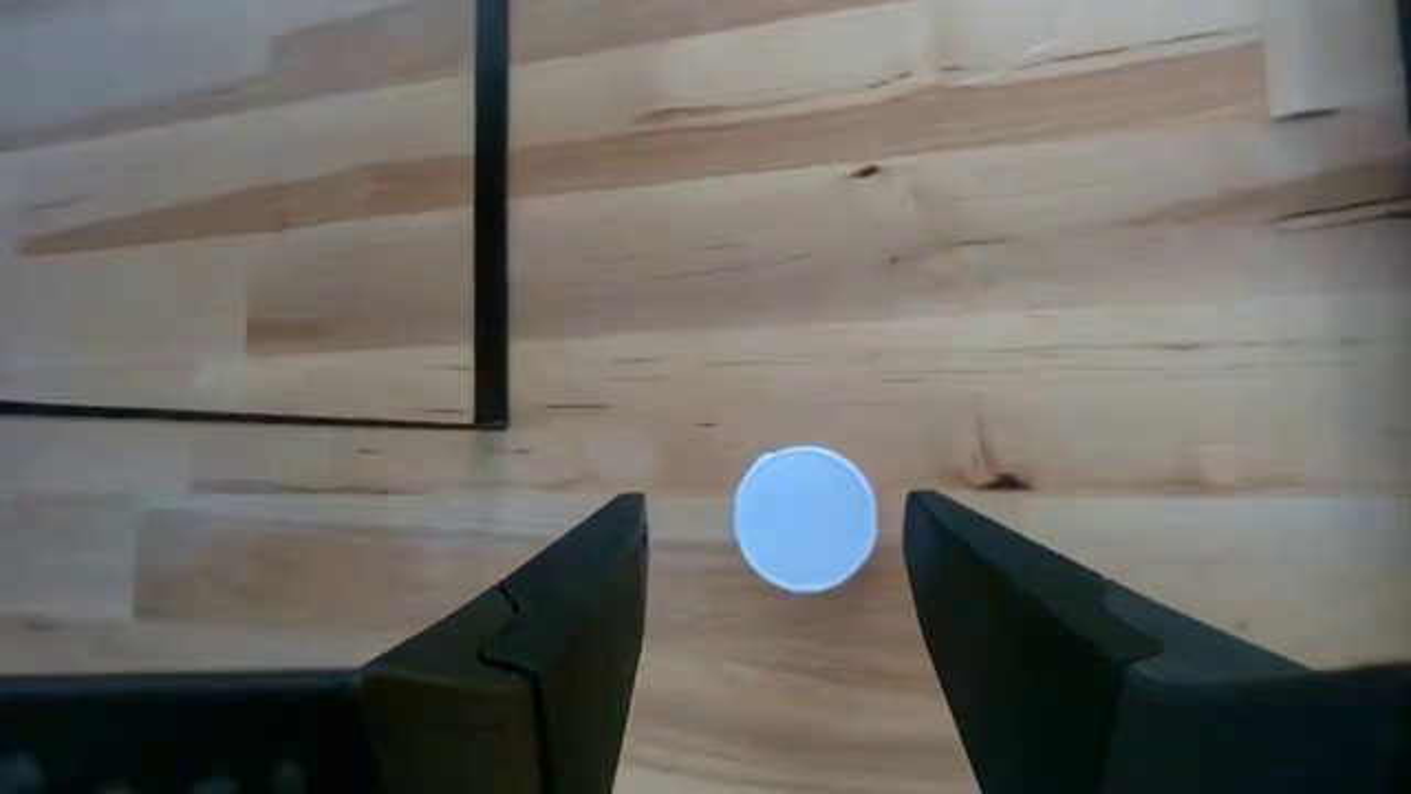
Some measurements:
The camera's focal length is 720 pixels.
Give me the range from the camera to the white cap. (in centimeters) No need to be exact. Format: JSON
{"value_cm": 13}
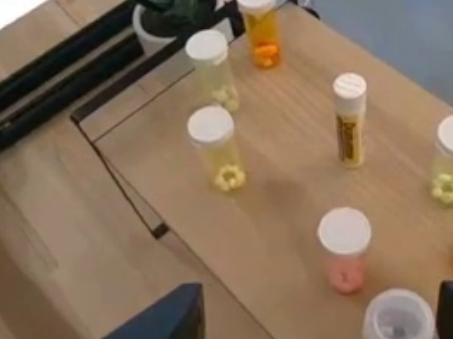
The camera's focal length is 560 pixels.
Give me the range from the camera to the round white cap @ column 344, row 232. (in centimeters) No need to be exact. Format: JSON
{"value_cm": 28}
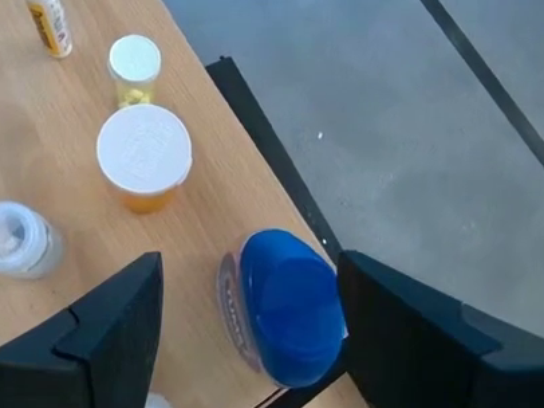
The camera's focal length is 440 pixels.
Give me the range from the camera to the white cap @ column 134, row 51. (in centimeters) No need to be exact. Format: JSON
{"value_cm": 22}
